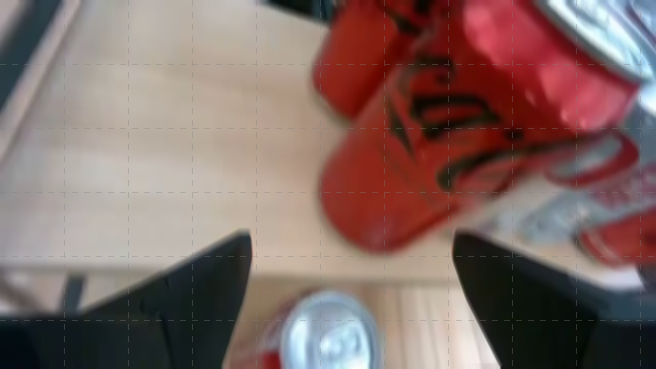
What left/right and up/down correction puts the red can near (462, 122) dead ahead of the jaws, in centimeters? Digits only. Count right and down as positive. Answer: +3.4, -3.8
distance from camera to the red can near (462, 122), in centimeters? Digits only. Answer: 10.5
